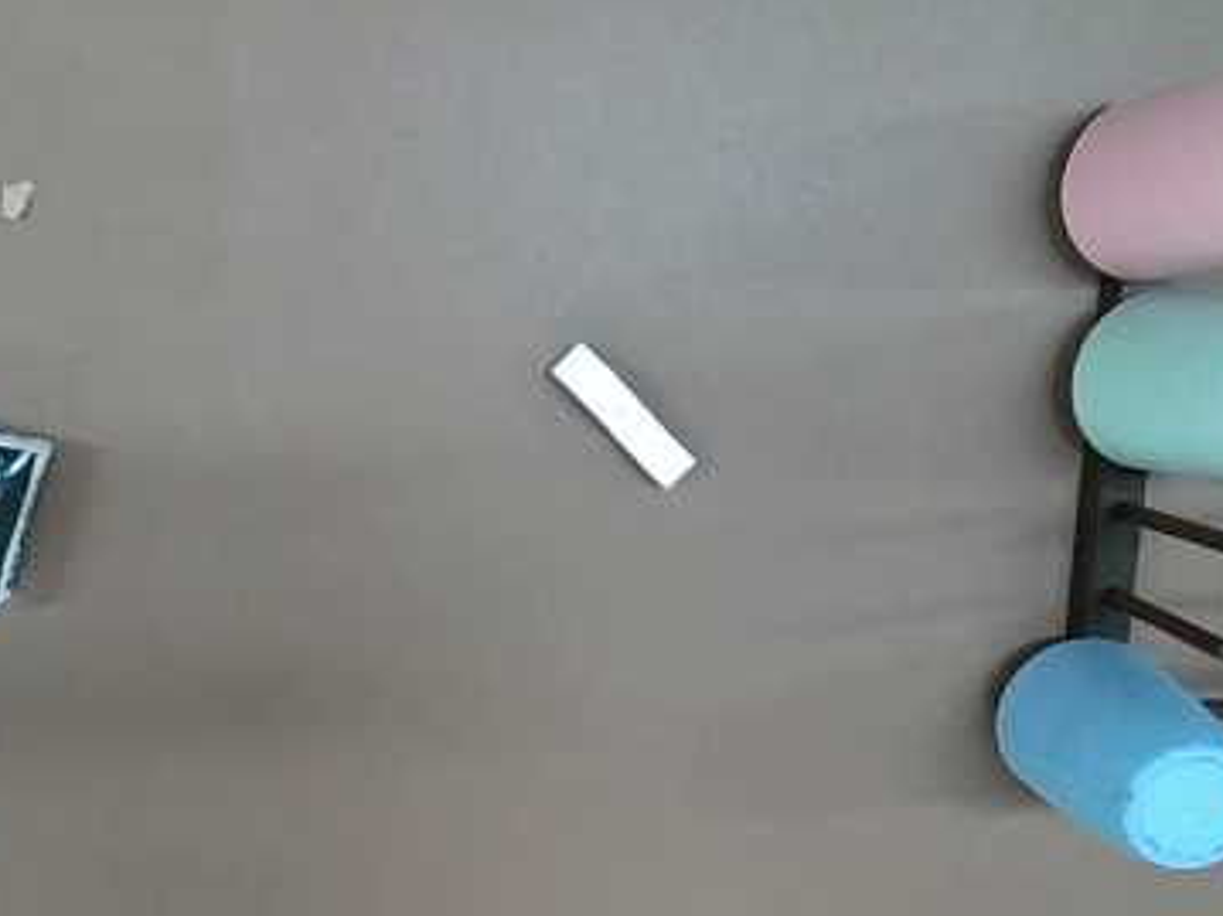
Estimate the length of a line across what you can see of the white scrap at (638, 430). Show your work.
Actual size ≈ 7.5 cm
Edge pixels: (566, 356), (682, 476)
Apparent size = √((682 - 566)² + (476 - 356)²) = 167 px
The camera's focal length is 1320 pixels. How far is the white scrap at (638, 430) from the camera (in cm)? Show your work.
Distance from the camera = focal length · actual size / apparent size = 1320 · 7.5 / 167 = 59.3 cm
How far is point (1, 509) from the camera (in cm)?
58.3
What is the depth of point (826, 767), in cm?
63.5
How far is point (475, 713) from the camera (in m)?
0.631
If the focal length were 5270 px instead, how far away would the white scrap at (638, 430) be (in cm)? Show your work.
Distance from the camera = focal length · actual size / apparent size = 5270 · 7.5 / 167 = 236.7 cm
